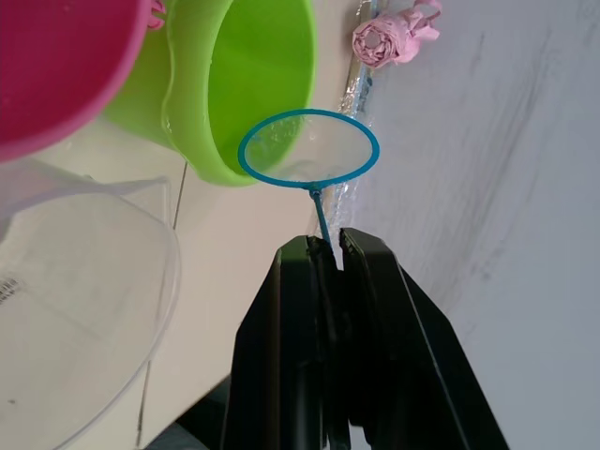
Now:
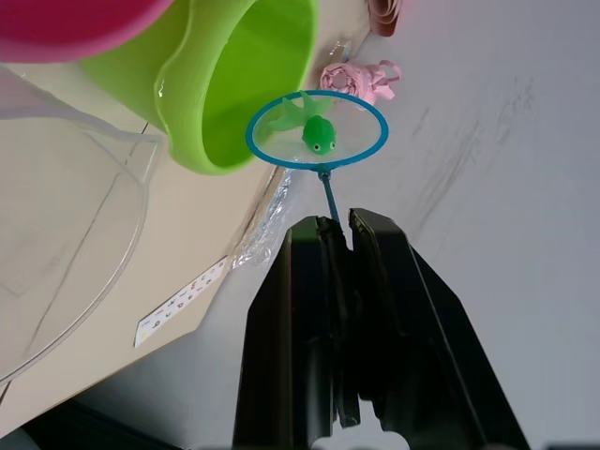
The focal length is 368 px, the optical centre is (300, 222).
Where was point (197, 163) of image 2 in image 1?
moved
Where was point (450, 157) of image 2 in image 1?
[531, 57]
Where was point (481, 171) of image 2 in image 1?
[576, 61]
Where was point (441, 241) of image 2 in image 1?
[541, 158]
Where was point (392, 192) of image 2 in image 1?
[469, 119]
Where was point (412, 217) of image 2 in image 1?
[499, 140]
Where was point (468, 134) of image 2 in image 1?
[549, 22]
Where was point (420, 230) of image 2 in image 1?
[512, 152]
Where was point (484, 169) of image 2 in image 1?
[580, 57]
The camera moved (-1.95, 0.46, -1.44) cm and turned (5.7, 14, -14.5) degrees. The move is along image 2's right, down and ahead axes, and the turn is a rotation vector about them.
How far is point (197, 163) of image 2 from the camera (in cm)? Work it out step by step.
Match in image 1: it moved, so can't triangulate
Estimated depth ≈ 20.6 cm
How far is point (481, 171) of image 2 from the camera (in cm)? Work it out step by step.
Match in image 1: (576, 61)
Lens distortion: small
Without the rotation = (576, 61) rotated by (-5.7, -14, 14.5) degrees = (472, 173)
Shift in x = 472 − 481 = -9 px, too small to triangulate
Estimated depth ≈ 64.1 cm
